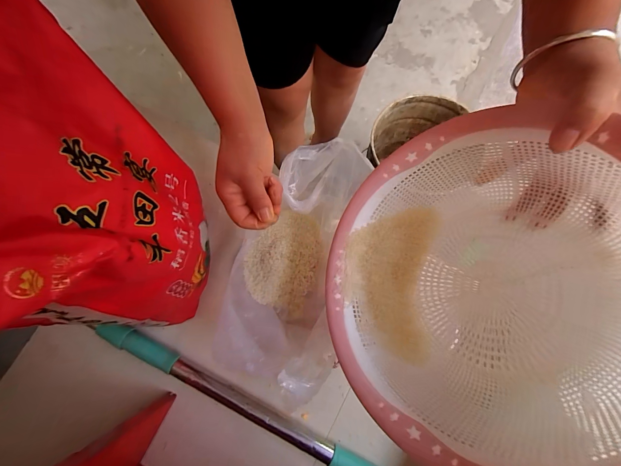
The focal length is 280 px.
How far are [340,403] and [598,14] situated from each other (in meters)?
0.50

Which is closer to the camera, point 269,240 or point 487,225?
point 487,225

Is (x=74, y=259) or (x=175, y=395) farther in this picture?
(x=175, y=395)

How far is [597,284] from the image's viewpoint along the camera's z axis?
242mm

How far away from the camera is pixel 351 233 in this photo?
0.34 m

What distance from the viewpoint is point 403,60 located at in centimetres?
121.3

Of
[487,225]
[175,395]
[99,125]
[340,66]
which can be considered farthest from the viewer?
[340,66]

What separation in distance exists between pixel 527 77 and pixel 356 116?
959mm

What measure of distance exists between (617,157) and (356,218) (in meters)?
0.21

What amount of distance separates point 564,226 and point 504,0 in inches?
67.52

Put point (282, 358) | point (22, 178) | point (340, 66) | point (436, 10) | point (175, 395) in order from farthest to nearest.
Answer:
point (436, 10) > point (340, 66) > point (175, 395) > point (282, 358) > point (22, 178)

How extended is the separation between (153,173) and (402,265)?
0.974 ft

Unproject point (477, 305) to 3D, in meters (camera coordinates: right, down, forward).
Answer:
(0.178, 0.078, 0.304)

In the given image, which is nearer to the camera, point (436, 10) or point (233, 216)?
point (233, 216)

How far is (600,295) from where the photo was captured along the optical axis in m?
0.24

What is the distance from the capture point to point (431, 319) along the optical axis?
33.7cm

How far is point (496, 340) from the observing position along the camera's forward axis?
0.28 metres

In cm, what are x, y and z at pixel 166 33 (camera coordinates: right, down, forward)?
(-15.2, -21.0, 30.0)

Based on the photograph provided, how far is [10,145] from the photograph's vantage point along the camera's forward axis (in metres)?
0.17

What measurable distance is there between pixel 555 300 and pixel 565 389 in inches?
2.85

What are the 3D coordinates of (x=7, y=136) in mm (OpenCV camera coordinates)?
(-175, -56, 165)

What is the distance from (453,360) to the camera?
1.009 ft

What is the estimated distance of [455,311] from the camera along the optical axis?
0.32 meters
